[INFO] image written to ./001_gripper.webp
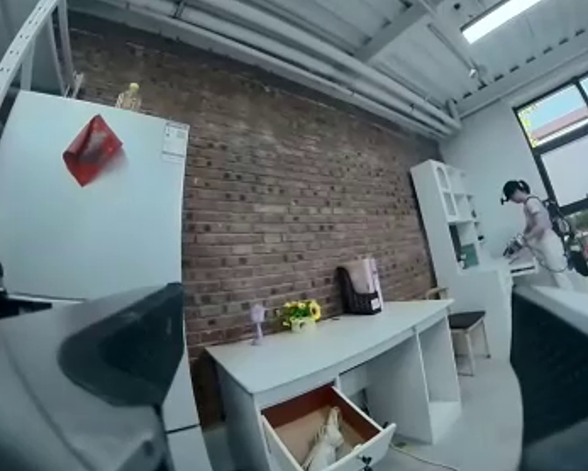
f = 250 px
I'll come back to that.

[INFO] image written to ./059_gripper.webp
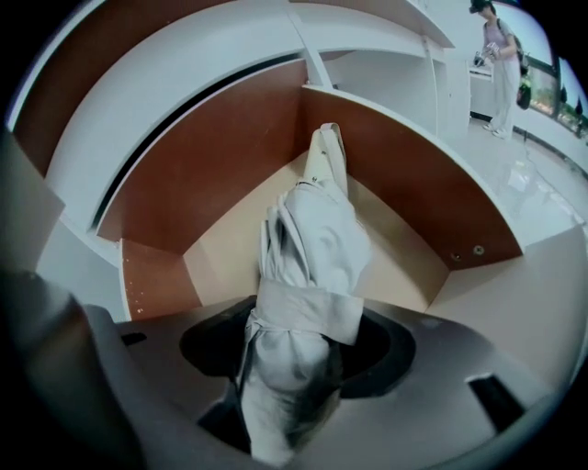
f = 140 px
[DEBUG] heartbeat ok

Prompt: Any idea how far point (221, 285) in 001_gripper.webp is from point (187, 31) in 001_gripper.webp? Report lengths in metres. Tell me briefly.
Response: Straight line: 1.67m.

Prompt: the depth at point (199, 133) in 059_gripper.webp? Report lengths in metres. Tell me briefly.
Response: Its depth is about 0.11m.

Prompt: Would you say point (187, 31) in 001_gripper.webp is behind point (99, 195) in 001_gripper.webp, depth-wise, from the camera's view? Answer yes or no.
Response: yes

